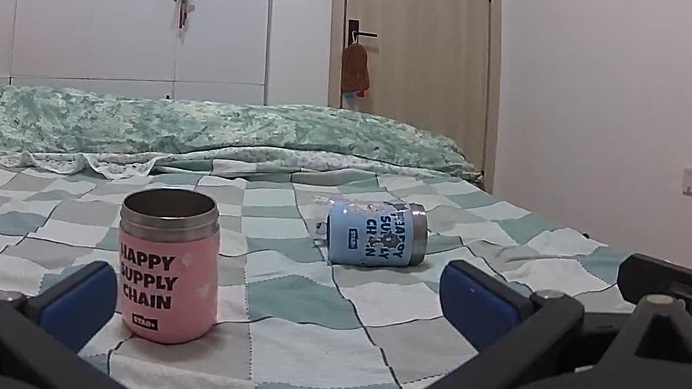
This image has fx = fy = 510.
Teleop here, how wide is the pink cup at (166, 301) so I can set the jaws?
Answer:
7.6 centimeters
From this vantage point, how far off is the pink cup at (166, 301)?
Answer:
36.7 centimeters
